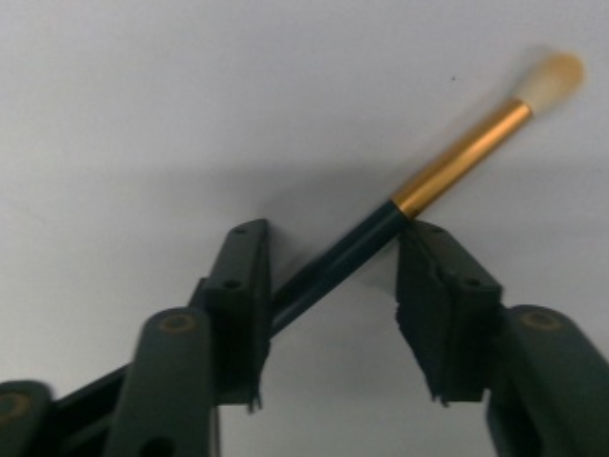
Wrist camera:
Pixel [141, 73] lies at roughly 0.09 m from the camera.
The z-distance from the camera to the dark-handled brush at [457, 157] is 0.10 m.
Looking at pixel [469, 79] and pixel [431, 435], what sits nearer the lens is pixel [469, 79].
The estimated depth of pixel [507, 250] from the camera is 0.11 m.
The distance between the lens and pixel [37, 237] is 0.11 m.
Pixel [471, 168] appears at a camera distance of 0.10 m.
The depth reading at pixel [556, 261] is 0.11 m.
